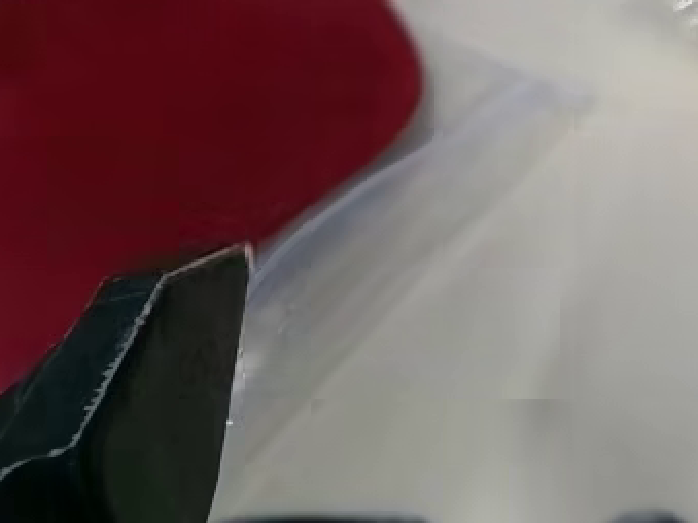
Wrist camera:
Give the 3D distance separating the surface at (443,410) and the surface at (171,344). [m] 0.100 m
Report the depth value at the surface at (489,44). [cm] 21.5 cm
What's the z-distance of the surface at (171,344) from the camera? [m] 0.076 m
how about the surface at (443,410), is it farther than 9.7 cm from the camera Yep
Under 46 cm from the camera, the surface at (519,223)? Yep
